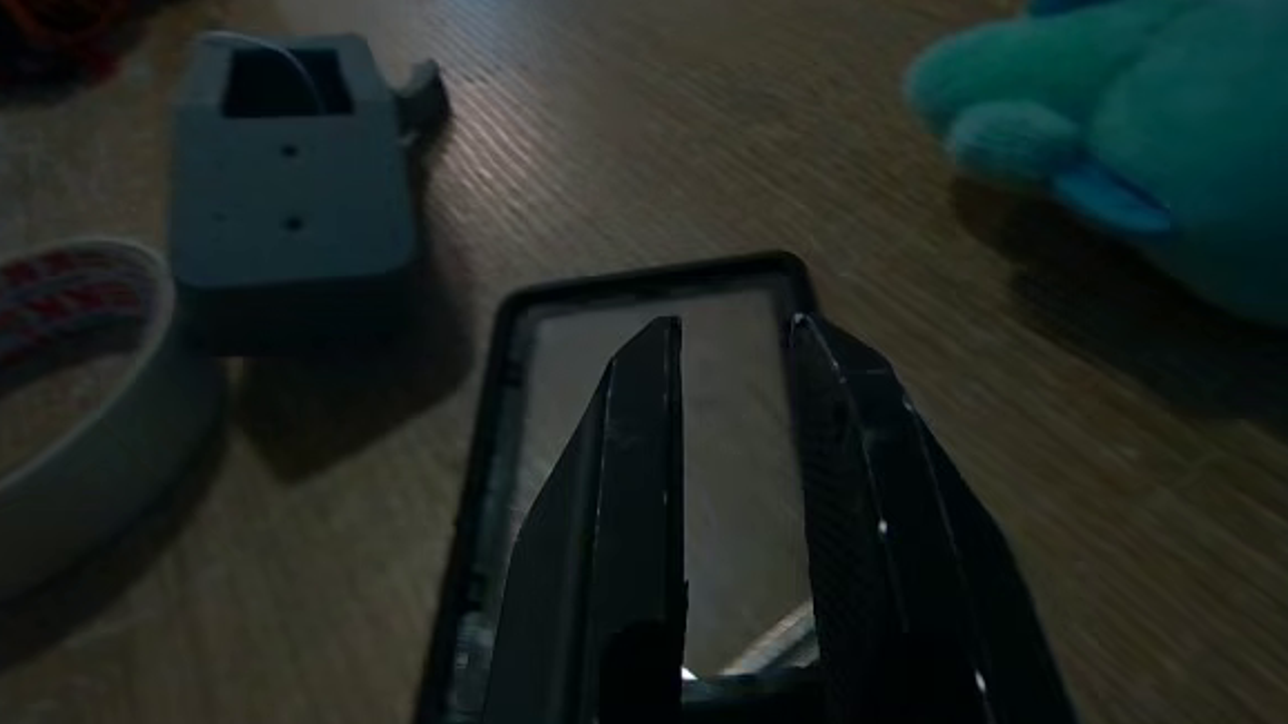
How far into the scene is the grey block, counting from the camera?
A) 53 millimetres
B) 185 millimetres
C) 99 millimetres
B)

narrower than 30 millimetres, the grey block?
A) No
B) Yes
A)

